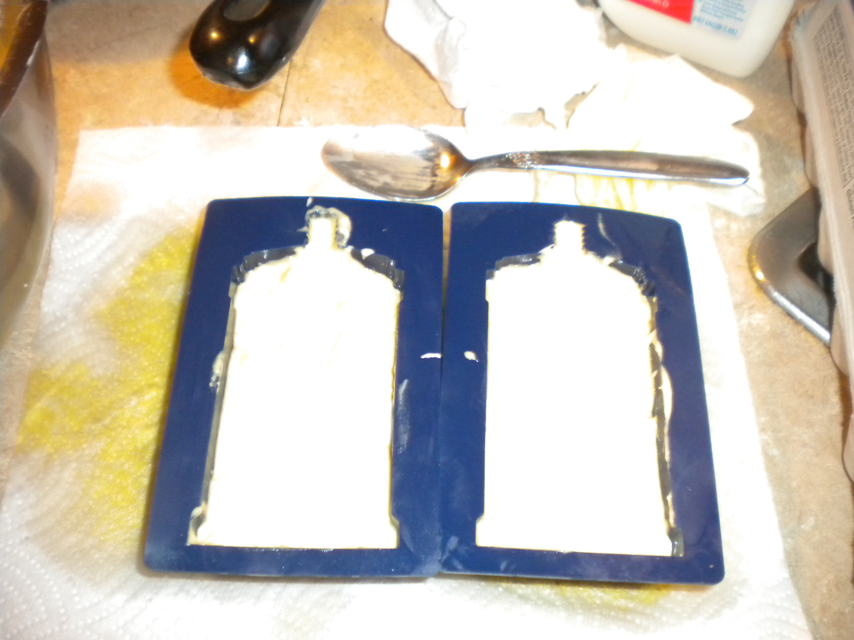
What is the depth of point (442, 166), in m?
0.366
